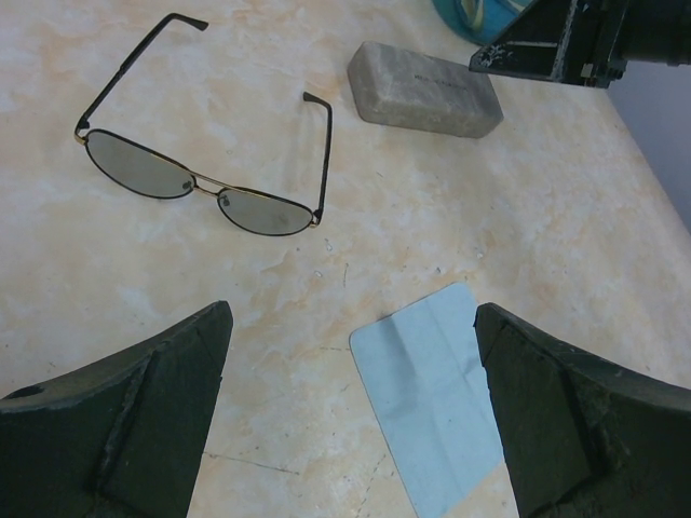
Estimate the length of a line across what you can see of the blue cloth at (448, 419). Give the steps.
Actual size: about 13.6 cm
Edge pixels: (406, 308), (474, 486)
Size in pixels = sqrt((474 - 406)^2 + (486 - 308)^2) = 191 px
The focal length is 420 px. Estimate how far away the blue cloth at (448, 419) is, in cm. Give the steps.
Depth = focal length * actual size / size in pixels = 420 * 13.6 / 191 = 29.9 cm
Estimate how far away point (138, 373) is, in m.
0.088
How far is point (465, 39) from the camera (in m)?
0.517
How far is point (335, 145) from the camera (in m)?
0.353
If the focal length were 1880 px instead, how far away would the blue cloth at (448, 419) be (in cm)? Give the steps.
Depth = focal length * actual size / size in pixels = 1880 * 13.6 / 191 = 133.9 cm
